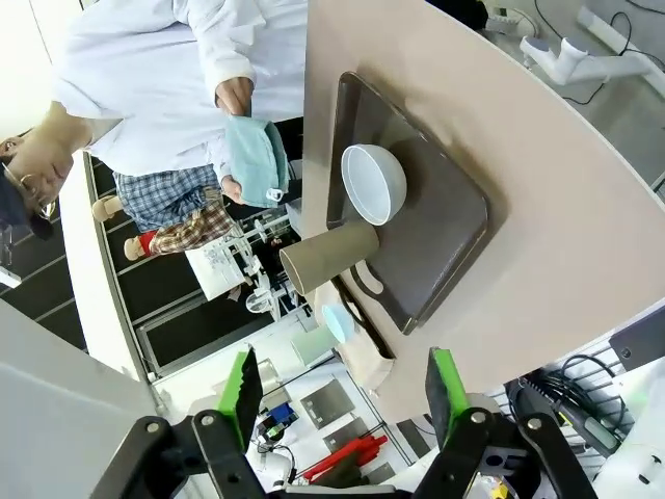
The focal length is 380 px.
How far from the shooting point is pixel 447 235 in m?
0.48

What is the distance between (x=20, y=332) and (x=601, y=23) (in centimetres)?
324.7

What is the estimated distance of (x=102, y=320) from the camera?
408.6cm

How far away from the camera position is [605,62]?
1.794ft

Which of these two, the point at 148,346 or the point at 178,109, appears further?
the point at 148,346

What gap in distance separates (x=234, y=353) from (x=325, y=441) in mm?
1598

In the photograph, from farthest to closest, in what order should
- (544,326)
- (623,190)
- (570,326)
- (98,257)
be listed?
(98,257) > (544,326) > (570,326) > (623,190)

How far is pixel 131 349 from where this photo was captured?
161.47 inches

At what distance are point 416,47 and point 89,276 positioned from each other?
513.5 centimetres

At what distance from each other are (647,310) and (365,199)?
43.3cm

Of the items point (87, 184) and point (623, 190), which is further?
point (87, 184)

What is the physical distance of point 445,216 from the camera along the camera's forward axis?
1.528ft

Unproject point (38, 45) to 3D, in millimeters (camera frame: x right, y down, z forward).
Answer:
(-3110, -2238, 2629)

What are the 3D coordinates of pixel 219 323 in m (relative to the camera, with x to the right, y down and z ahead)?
(-1.487, 0.875, 4.758)

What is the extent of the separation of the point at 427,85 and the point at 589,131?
0.646 feet

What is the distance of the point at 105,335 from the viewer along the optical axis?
13.192ft

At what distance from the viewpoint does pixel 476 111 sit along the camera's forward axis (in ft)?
1.13

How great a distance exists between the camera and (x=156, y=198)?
6.941 feet

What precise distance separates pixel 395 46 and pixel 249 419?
42.4cm

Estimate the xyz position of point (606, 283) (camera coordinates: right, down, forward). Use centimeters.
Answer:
(25.3, 2.4, 28.5)

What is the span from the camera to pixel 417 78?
1.289 ft

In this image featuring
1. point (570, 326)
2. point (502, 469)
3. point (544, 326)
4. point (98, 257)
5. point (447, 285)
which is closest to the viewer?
point (502, 469)

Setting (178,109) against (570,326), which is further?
(178,109)
